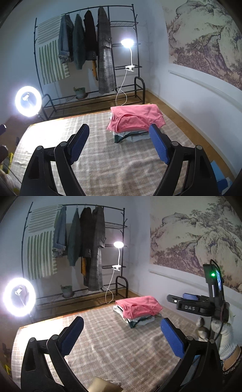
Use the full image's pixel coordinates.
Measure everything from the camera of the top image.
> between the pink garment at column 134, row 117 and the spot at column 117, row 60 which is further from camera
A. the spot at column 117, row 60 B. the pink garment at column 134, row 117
A
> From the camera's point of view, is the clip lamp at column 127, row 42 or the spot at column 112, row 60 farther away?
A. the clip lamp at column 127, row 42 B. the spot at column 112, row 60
B
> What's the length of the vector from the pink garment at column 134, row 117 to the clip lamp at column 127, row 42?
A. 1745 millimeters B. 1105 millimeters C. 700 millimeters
C
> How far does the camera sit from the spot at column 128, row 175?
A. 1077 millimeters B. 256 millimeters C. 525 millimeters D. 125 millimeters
B
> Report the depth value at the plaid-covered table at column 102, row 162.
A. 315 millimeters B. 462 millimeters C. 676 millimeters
A
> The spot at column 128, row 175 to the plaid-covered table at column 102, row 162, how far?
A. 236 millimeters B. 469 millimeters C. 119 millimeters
C
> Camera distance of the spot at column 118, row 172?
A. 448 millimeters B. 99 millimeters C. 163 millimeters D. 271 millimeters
D
